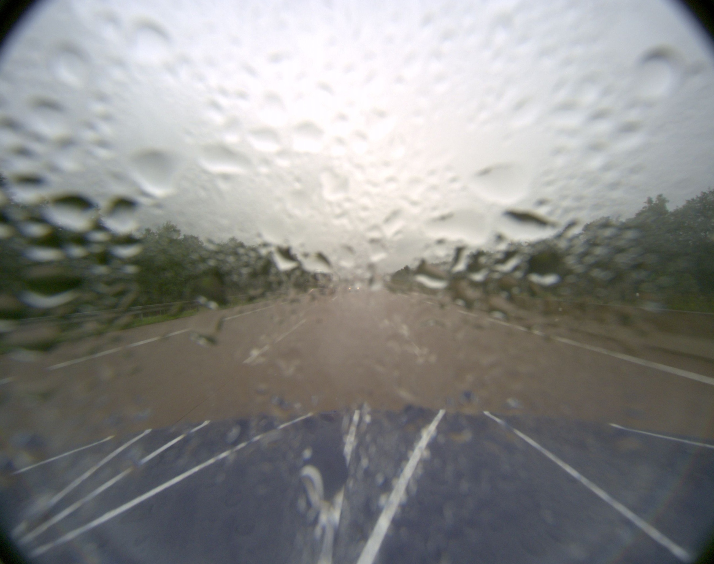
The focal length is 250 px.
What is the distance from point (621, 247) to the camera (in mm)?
52029

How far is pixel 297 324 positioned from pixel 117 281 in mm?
29427

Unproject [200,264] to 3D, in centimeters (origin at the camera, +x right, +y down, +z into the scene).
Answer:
(-2333, -301, 3692)

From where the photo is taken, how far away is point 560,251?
62924 millimetres

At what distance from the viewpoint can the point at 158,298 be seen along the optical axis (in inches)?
1159

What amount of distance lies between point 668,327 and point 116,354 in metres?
12.5

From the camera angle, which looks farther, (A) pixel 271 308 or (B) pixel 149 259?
(B) pixel 149 259

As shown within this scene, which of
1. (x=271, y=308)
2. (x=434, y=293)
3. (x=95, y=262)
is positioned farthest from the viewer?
(x=95, y=262)

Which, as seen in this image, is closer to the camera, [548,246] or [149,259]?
[149,259]

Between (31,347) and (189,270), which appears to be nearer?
(31,347)

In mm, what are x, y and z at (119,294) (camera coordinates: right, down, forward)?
(-24892, 1010, 26186)

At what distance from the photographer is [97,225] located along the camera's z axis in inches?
1172

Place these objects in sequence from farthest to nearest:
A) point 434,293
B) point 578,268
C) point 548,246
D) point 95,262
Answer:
point 548,246
point 578,268
point 95,262
point 434,293

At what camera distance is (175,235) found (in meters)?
33.4

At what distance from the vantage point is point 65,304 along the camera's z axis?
23.7 m

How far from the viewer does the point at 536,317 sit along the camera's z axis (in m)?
8.48

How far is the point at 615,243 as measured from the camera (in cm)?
5268

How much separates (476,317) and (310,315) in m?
7.76

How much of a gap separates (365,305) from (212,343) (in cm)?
1096

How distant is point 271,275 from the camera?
219 feet

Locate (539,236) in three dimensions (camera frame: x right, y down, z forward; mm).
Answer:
(51840, -13797, 71849)

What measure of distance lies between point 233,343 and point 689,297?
34.8ft

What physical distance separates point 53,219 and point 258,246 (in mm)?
41165
